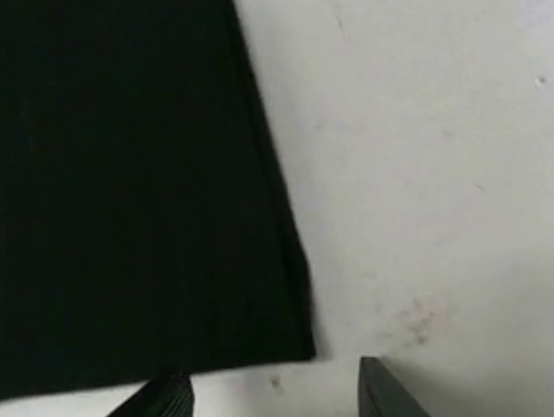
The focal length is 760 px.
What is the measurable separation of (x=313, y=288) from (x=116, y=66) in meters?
0.070

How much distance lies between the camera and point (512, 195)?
0.427 ft

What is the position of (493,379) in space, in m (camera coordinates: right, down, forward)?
(0.039, 0.031, 0.134)

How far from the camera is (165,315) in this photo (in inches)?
7.01

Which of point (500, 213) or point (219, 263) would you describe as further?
point (219, 263)

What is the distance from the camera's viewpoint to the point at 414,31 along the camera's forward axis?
0.454 feet

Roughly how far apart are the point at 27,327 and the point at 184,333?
0.057 metres

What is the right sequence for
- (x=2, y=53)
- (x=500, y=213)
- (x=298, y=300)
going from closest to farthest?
1. (x=500, y=213)
2. (x=298, y=300)
3. (x=2, y=53)

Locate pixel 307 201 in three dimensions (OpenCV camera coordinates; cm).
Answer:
(0.6, -0.1, 15.4)

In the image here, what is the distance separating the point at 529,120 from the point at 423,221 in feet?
0.085

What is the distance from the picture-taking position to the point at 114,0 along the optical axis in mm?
178

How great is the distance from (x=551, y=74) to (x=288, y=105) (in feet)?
0.170

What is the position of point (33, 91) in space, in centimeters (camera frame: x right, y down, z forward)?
(-6.1, -2.9, 19.6)

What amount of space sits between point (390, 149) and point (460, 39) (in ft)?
0.075

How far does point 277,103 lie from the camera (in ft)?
0.513

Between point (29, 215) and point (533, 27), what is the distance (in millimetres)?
135

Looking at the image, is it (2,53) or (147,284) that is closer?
(147,284)

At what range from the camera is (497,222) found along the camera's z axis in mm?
132

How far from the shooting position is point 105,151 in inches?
7.25

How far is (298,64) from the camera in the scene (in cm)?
15.3

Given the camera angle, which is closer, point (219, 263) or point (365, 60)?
point (365, 60)

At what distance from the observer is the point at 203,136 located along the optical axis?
0.547ft

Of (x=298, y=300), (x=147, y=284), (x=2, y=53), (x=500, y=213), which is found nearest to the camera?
(x=500, y=213)
